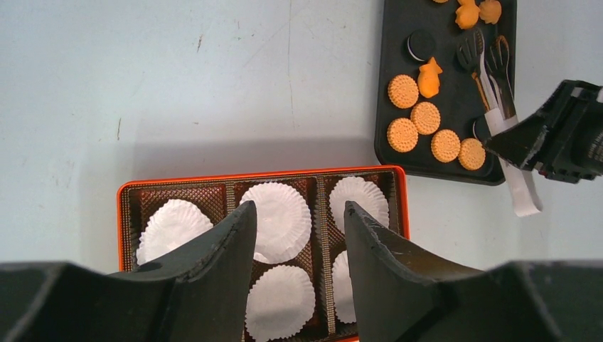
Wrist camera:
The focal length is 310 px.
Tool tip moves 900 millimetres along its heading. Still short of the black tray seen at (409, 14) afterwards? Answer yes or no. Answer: no
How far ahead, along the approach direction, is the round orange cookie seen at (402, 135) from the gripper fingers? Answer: It's 234 millimetres.
